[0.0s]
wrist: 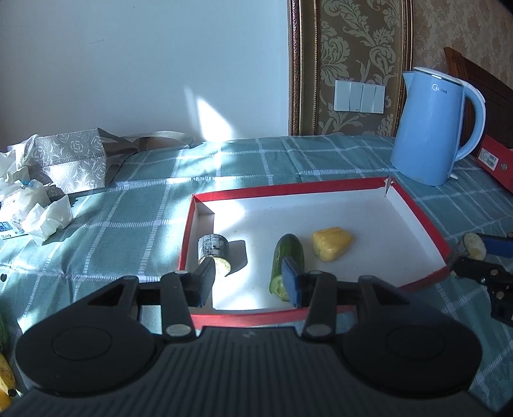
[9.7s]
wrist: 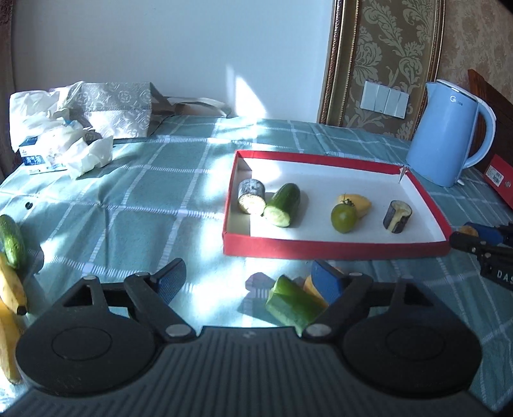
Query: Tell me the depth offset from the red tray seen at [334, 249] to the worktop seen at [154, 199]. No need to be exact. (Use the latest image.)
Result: About 8 cm.
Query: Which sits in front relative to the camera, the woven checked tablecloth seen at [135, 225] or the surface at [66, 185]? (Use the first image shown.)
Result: It looks like the woven checked tablecloth seen at [135, 225] is nearer.
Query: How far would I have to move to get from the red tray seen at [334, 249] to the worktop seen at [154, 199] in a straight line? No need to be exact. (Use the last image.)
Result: Approximately 24 cm.
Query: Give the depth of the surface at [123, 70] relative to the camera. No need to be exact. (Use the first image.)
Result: The depth is 55 cm.
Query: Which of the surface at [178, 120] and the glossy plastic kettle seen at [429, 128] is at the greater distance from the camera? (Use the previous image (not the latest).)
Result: The surface at [178, 120] is further.
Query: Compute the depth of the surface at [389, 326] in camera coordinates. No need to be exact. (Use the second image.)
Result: That's 5 cm.
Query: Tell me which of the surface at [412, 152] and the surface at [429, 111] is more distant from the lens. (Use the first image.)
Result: My answer is the surface at [412, 152].
